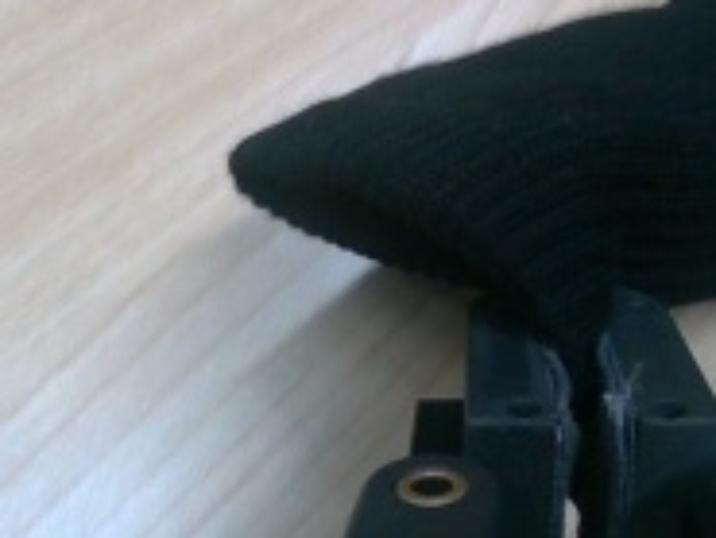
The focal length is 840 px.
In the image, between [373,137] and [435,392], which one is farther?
[435,392]

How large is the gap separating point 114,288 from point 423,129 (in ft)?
0.24

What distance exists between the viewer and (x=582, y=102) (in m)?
0.11

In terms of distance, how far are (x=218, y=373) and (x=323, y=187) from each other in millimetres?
44

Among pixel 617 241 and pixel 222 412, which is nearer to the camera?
pixel 617 241

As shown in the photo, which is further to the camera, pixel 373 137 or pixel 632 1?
pixel 632 1

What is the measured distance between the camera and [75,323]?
15.0cm

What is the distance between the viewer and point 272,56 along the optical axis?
7.02 inches

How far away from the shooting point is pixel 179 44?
18.0 centimetres

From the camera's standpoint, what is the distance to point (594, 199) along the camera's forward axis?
0.10 metres

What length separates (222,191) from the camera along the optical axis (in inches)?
6.39

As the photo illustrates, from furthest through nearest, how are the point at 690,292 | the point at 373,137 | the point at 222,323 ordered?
the point at 222,323, the point at 690,292, the point at 373,137

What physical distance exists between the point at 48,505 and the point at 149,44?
9.4 centimetres

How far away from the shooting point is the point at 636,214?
11.1cm

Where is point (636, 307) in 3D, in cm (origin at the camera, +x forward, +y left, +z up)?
(10.1, -3.5, -0.5)

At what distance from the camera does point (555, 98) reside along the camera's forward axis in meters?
0.11

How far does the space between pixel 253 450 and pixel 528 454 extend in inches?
2.71

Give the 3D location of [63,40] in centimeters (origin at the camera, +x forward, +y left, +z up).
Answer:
(18.1, 5.8, 4.5)

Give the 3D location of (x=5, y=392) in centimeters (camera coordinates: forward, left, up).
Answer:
(14.4, 5.6, -2.0)

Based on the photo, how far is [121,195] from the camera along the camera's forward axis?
0.533 ft

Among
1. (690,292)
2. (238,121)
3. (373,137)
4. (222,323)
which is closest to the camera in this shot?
(373,137)

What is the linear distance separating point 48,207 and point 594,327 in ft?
0.35

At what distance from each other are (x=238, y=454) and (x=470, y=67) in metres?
0.07
